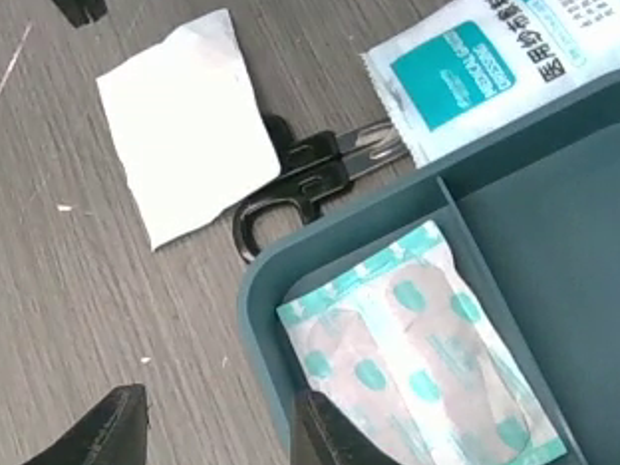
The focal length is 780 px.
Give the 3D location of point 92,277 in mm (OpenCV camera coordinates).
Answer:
(-89, 18, 311)

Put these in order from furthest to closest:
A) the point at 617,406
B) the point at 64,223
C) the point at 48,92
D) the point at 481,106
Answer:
the point at 48,92
the point at 64,223
the point at 481,106
the point at 617,406

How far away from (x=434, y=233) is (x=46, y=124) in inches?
7.13

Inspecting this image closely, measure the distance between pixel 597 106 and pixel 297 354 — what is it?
12.4 cm

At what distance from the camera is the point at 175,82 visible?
326mm

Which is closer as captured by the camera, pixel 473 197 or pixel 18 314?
pixel 473 197

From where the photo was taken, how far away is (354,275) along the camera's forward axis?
0.27 m

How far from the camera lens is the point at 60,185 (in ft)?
1.08

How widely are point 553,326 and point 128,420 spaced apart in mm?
171

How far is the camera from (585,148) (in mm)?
270

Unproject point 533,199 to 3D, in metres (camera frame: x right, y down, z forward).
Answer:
(0.073, -0.010, 0.269)

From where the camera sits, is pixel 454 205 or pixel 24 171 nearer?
pixel 454 205

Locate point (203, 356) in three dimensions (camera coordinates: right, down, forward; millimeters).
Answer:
(-40, 47, 287)

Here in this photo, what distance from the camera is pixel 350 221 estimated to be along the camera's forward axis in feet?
0.85

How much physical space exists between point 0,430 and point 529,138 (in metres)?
0.23

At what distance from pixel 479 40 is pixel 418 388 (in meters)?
0.12

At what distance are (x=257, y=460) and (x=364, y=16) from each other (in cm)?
17.2

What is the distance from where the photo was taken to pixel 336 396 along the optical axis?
262 mm

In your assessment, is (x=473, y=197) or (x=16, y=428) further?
(x=16, y=428)

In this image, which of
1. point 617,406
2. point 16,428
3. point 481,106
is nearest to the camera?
point 617,406

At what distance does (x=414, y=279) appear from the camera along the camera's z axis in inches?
10.53

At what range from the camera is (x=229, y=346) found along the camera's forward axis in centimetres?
28.6

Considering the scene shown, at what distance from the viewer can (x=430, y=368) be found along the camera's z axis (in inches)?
10.12
